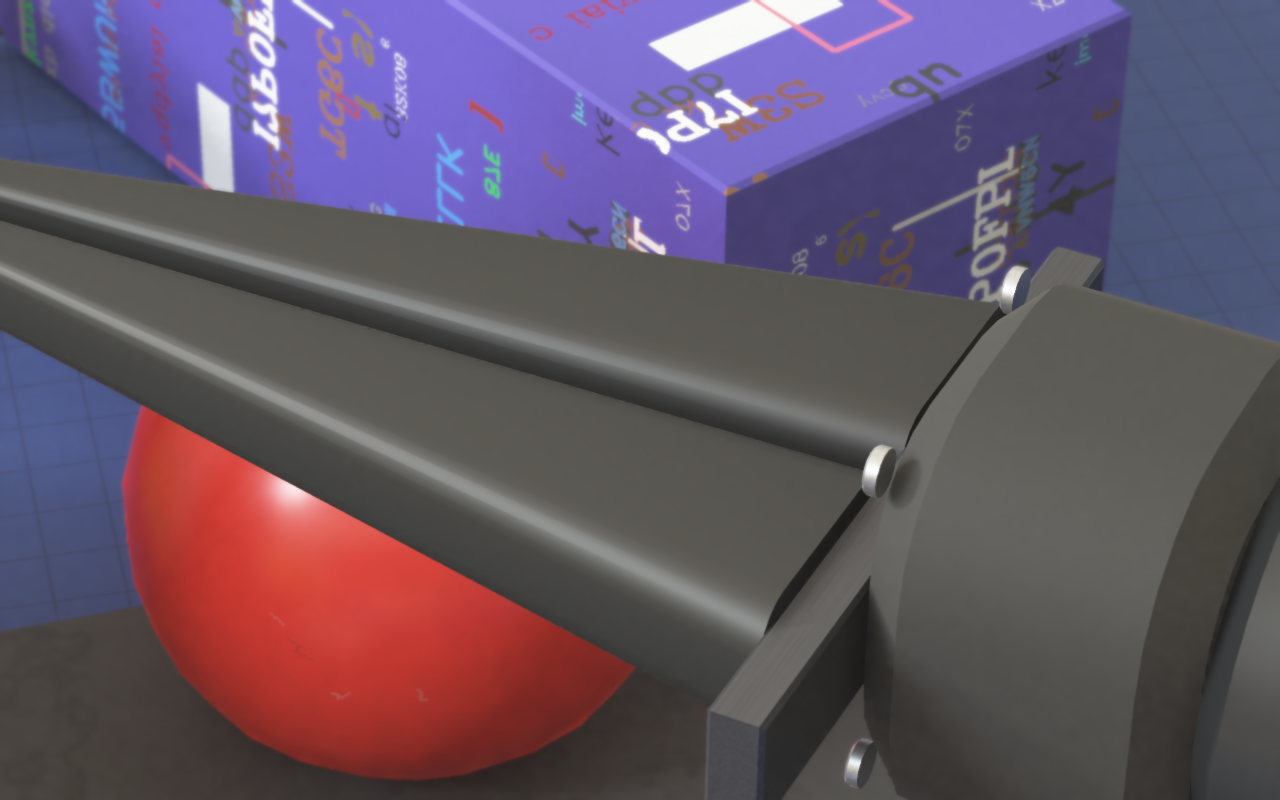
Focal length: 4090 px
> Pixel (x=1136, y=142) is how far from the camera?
Pixel (x=1136, y=142) has a depth from the camera of 27.9 inches.
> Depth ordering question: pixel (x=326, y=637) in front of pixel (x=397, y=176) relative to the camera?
Yes
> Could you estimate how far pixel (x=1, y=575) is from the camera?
Pixel (x=1, y=575) appears at a camera distance of 24.0 inches.
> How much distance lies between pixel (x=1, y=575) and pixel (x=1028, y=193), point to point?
The distance separating pixel (x=1, y=575) and pixel (x=1028, y=193) is roughly 6.4 inches.
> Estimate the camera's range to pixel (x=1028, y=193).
The camera depth at pixel (x=1028, y=193) is 23.8 inches.
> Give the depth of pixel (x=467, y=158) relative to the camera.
In this image, the depth of pixel (x=467, y=158) is roughly 24.1 inches.
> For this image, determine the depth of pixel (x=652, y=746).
Measured from the camera, pixel (x=652, y=746) is 22.8 inches away.
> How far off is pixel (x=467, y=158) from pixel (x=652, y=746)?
Going straight from pixel (x=652, y=746) to pixel (x=467, y=158) covers 3.8 inches.
